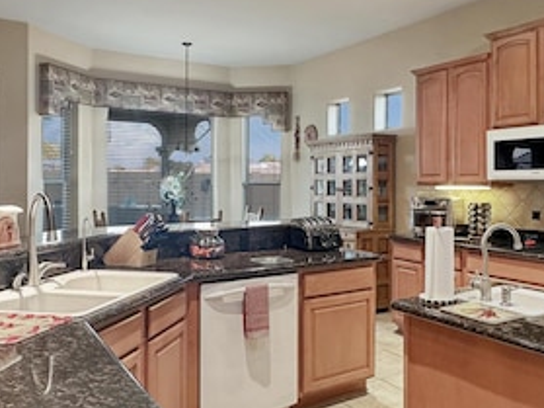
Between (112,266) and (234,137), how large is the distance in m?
4.30

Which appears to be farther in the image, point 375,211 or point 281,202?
point 281,202

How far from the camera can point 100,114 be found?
6162mm

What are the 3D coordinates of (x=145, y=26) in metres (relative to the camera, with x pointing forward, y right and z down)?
(5.18, -1.21, -1.73)

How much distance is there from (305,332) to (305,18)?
9.78 feet

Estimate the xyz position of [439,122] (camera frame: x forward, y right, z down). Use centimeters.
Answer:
(445, 143, -71)

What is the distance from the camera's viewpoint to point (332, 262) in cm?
320

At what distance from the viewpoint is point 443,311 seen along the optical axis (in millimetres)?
1990

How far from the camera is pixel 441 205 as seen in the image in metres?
4.46

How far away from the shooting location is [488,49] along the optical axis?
14.1 feet

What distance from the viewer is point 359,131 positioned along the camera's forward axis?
19.2 feet

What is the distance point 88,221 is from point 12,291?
634 millimetres

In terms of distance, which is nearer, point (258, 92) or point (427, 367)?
point (427, 367)

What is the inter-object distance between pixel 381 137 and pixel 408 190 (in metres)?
0.58

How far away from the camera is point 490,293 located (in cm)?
215

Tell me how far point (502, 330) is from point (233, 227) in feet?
7.00

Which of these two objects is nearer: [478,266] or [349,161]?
[478,266]

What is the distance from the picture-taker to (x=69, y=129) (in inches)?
234

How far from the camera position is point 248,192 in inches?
280

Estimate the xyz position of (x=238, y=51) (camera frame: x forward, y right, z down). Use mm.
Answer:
(6148, -364, -1779)

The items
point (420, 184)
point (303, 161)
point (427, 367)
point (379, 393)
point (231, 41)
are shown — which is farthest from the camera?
point (303, 161)

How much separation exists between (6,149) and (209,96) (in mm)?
2517

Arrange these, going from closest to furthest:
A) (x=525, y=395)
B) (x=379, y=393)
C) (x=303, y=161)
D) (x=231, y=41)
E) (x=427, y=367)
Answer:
(x=525, y=395)
(x=427, y=367)
(x=379, y=393)
(x=231, y=41)
(x=303, y=161)
